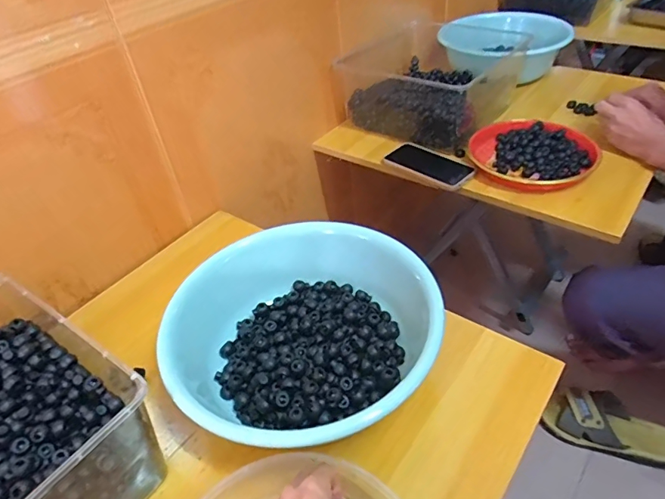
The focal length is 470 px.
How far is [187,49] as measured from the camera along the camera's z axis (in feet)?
2.297

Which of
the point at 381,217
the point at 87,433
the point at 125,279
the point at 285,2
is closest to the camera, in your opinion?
the point at 87,433

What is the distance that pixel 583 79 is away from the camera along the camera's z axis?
42.06 inches

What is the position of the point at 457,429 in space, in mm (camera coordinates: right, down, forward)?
(162, 233, 608)

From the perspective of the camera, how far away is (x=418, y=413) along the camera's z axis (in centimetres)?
63.5

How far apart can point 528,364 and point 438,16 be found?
100.7 centimetres

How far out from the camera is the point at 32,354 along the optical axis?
505 mm

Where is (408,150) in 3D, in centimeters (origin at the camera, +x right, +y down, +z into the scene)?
(14.9, -19.4, 92.1)

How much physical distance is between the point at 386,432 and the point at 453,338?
0.157m

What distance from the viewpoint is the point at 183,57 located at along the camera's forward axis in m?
0.700

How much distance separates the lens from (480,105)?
3.634ft

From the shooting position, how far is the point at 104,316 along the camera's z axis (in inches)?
27.11

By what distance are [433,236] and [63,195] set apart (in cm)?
81.3

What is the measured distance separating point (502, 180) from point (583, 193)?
0.247 m

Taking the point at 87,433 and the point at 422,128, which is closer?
the point at 87,433

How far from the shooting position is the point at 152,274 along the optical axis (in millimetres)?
741

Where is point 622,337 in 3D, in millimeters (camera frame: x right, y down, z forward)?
(460, 140, 747)

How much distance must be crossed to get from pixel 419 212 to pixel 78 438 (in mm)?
860

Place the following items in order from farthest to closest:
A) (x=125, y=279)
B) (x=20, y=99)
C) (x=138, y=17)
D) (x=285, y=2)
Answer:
(x=285, y=2) > (x=125, y=279) > (x=138, y=17) > (x=20, y=99)

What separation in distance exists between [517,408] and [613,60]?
5.203 ft

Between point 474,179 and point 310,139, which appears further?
point 310,139

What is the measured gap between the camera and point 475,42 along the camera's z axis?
3.403ft
